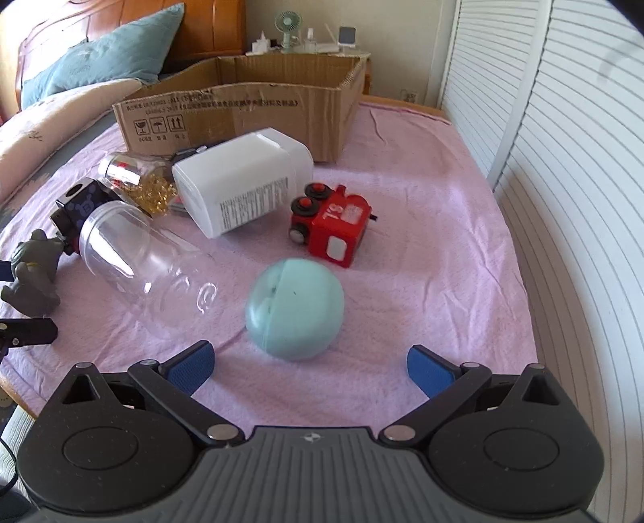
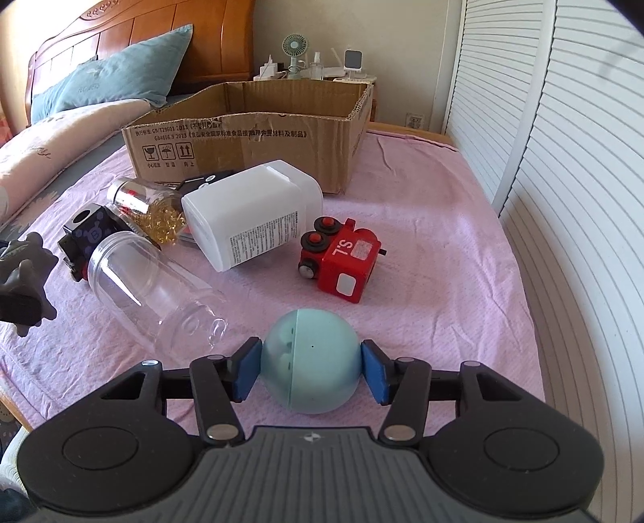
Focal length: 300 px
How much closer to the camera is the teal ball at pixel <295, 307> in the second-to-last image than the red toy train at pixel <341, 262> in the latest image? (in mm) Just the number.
32
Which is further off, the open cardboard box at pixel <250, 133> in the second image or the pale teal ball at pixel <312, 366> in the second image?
open cardboard box
